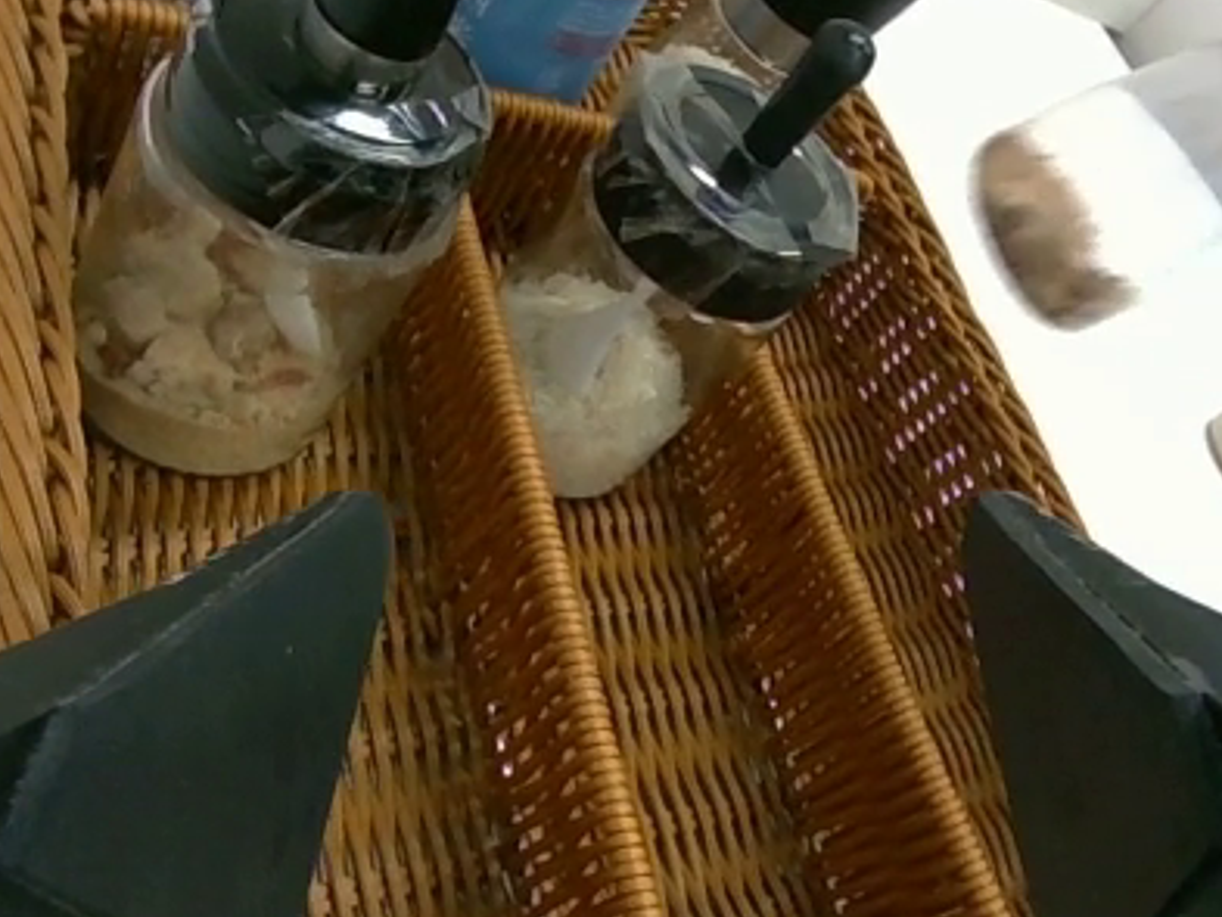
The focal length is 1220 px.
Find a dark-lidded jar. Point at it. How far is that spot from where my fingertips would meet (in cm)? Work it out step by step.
Where the fingertips would meet: at (669, 519), depth ~ 14.9 cm
Dark-lidded jar: at (300, 163), depth ~ 21.3 cm
Forward = object depth - fingertip depth = 21.3 - 14.9 = 6.4 cm
Right of the fingertips ~ -6.7 cm
Down from the fingertips ~ -5.5 cm
Straight-line distance = sqrt(forward**2 + right**2 + down**2) = sqrt(6.4**2 + (-6.7)**2 + (-5.5)**2) = 10.8 cm
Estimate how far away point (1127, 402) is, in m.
0.572
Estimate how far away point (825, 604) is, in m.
0.312
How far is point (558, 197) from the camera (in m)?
0.380
